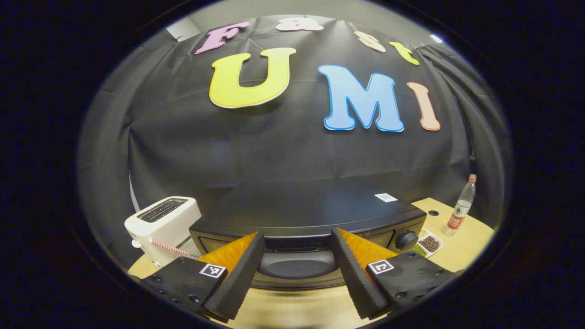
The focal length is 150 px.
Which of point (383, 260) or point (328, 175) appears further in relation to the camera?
point (328, 175)

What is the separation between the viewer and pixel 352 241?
0.104 metres

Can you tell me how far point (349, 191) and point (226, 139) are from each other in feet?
1.375

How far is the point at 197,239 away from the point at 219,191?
1.159 ft

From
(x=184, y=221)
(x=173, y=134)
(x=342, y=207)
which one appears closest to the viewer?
(x=342, y=207)

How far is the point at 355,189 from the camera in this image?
0.295 meters

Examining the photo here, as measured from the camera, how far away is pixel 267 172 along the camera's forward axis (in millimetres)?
481

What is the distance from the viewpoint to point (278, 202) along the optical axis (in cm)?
25.2

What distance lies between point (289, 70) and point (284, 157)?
0.382m

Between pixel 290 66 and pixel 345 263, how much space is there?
629 millimetres

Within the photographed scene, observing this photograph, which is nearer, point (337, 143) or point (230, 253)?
point (230, 253)

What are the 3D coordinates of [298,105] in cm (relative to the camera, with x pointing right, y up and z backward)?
(1.8, 24.0, -45.7)

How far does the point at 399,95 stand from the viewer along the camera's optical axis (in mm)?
464

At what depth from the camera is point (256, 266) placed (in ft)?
0.314

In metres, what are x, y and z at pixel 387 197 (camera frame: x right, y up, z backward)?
(0.174, -0.063, -0.224)

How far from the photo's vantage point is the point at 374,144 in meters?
0.481

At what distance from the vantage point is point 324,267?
0.350 feet

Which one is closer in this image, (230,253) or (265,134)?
(230,253)

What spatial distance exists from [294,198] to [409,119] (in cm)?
65.0

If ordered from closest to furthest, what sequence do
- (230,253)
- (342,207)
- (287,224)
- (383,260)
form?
(383,260) → (230,253) → (287,224) → (342,207)

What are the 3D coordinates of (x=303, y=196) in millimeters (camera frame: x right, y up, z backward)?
(21, -64, -277)

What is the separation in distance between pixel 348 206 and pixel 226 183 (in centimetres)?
41.5

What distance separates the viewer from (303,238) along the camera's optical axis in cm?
14.3
